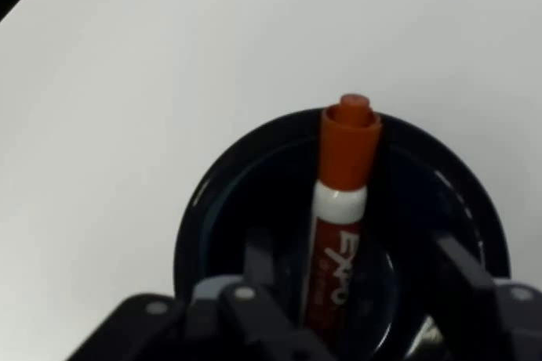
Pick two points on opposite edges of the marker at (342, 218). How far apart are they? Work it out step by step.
Real span ≈ 1.5 cm
Edge pixels: (312, 213), (360, 222)
Apparent span = √((360 − 312)² + (222 − 213)²) = 49 px
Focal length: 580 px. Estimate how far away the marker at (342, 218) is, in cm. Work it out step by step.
Distance from the camera = focal length × real span / apparent span = 580 × 1.5 / 49 = 17.8 cm
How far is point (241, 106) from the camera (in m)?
0.283
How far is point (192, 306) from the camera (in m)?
0.129
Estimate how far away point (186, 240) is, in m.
0.173
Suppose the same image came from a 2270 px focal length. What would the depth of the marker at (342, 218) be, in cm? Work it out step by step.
Distance from the camera = focal length × real span / apparent span = 2270 × 1.5 / 49 = 69.5 cm
